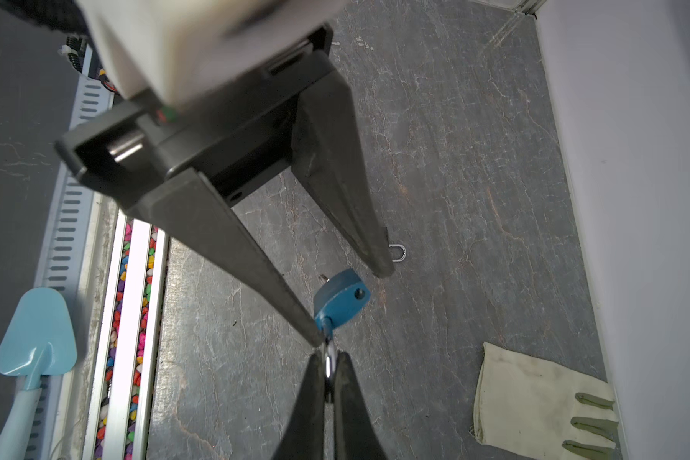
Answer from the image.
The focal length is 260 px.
If the hand sits mid-frame, which side of it, right or left, has more room to spare because of the light blue trowel at (36, 350)?
Right

Which direction, left or right as seen by the camera, moves the light blue trowel at (36, 350) horizontally farther from the blue padlock at (340, 298)?
Left

Sorting items by how far they are from the camera, farthest first, does the light blue trowel at (36, 350) come after the blue padlock at (340, 298)?
No

